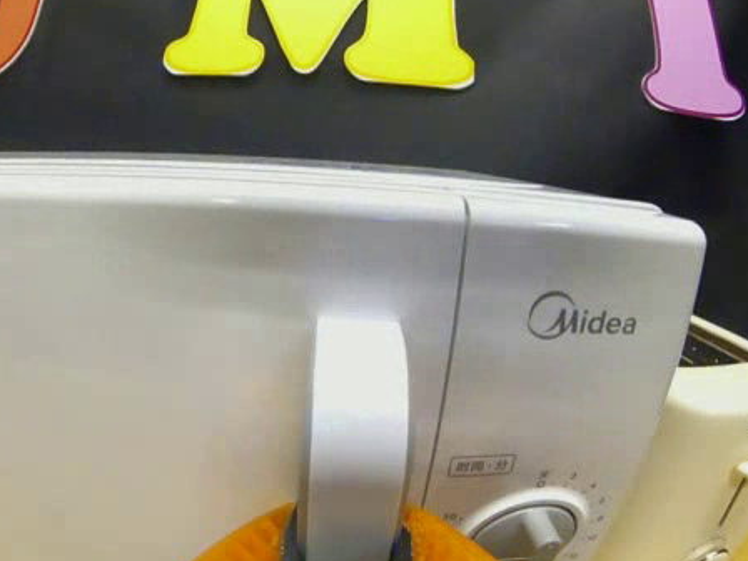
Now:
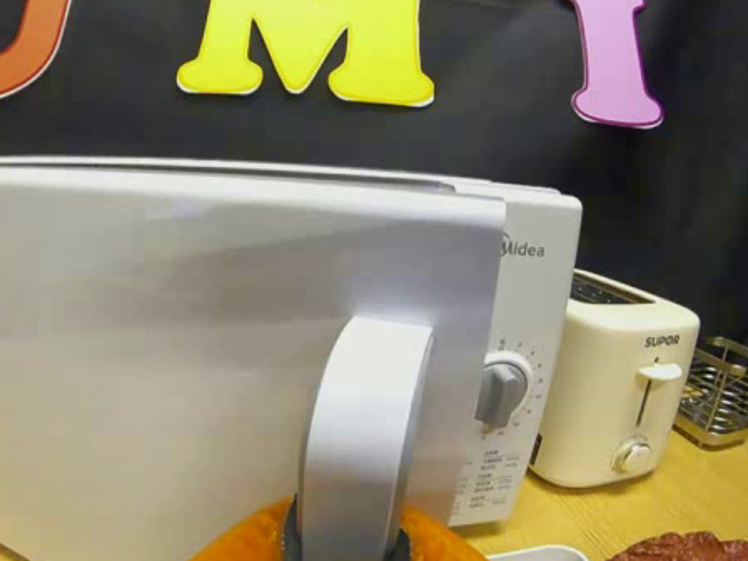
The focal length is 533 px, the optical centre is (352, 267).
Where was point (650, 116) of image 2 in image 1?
[731, 105]
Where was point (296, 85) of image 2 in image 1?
[305, 64]
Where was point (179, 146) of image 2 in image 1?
[169, 139]
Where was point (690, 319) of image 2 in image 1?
out of view
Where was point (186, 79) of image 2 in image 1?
[174, 59]
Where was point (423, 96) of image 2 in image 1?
[460, 75]
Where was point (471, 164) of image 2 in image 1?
[518, 159]
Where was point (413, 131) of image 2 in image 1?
[450, 119]
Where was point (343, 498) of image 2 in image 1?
moved
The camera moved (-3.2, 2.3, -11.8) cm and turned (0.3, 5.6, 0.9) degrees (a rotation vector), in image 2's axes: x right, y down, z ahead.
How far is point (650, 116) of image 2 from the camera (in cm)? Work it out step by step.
In image 1: (731, 105)
Lens distortion: too large to triangulate
Depth by eye: about 68.9 cm
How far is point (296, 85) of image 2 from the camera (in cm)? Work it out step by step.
In image 1: (305, 64)
Lens distortion: too large to triangulate
Depth by eye: about 62.9 cm
